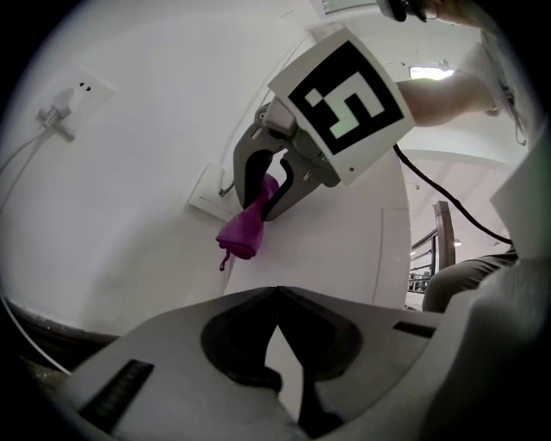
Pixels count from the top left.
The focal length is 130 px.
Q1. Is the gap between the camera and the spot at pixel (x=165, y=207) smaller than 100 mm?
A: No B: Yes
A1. A: No

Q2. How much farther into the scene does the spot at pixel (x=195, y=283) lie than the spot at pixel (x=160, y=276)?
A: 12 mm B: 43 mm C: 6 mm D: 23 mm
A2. B: 43 mm

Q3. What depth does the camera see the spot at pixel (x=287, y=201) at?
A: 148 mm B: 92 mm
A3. A: 148 mm

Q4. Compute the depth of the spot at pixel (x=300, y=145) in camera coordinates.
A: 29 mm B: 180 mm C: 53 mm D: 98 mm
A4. D: 98 mm

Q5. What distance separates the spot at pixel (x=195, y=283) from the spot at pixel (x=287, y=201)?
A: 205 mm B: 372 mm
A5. A: 205 mm

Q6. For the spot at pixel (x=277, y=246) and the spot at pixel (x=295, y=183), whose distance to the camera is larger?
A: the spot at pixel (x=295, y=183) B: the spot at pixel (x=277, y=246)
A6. B: the spot at pixel (x=277, y=246)

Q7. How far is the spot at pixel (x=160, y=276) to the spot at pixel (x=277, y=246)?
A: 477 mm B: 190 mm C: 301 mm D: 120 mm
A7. B: 190 mm

